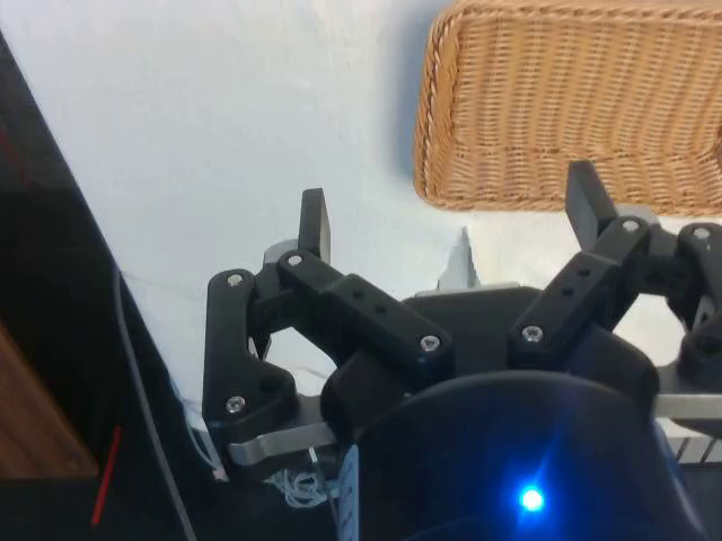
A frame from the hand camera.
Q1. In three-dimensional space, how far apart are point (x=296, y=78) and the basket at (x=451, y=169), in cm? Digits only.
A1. 15.6

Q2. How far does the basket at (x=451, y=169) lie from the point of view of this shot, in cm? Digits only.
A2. 60.9

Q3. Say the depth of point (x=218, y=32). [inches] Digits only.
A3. 21.6

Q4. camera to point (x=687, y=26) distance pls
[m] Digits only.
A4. 0.530

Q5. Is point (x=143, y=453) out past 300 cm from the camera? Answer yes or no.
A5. no

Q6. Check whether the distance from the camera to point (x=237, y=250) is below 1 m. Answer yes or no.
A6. yes

